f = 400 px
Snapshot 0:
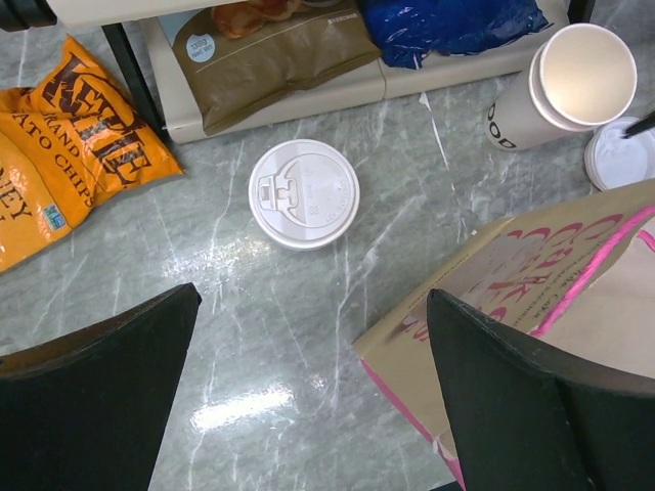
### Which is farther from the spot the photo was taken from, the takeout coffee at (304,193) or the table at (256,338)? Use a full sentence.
Of the takeout coffee at (304,193) and the table at (256,338), the one sitting further away is the table.

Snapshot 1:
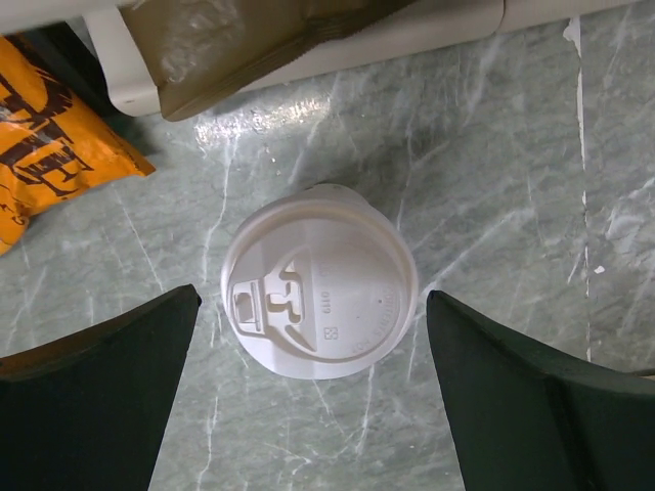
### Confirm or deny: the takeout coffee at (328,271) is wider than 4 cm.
yep

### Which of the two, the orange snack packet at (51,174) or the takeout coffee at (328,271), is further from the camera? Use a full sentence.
In this photo, of the orange snack packet at (51,174) and the takeout coffee at (328,271), the more distant one is the orange snack packet.

